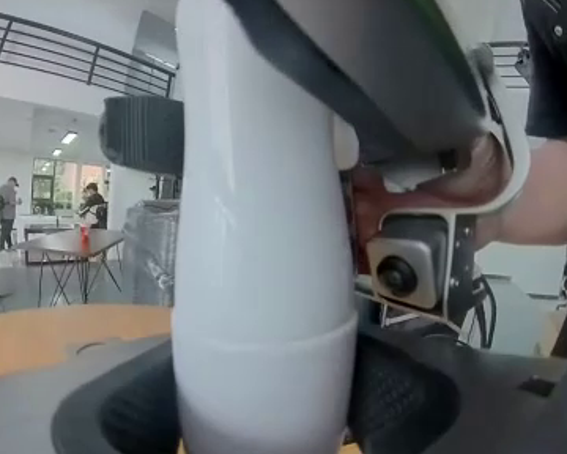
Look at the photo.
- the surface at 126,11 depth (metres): 3.58
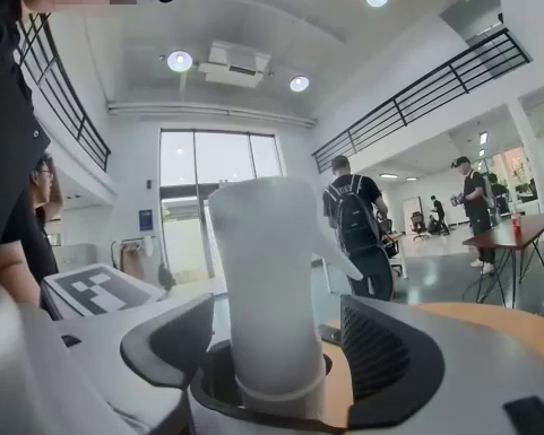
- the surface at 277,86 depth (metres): 5.71
